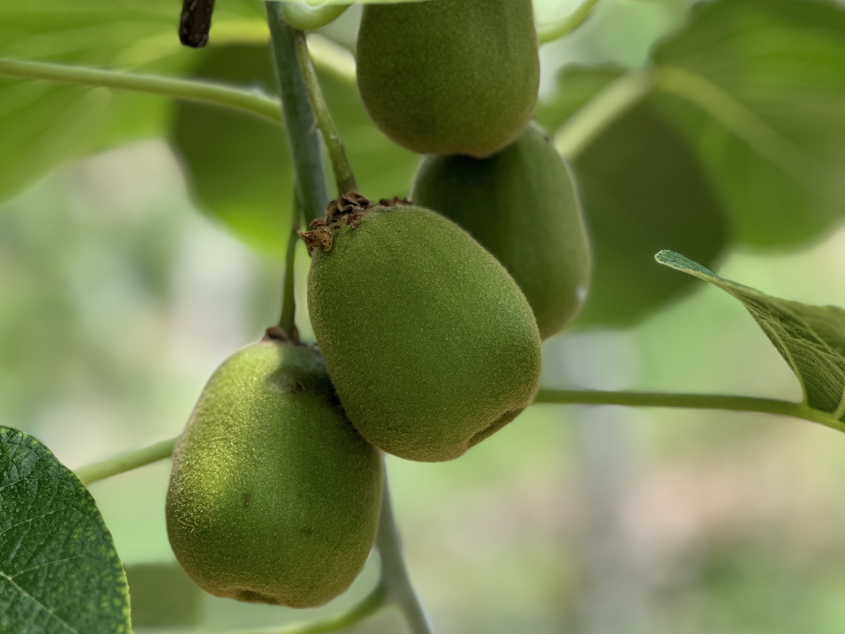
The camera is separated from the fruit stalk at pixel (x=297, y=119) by 16.4 inches.
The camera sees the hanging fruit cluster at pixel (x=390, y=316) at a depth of 13.9 inches.
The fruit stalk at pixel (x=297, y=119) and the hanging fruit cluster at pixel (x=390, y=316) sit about 3.2 inches from each other.
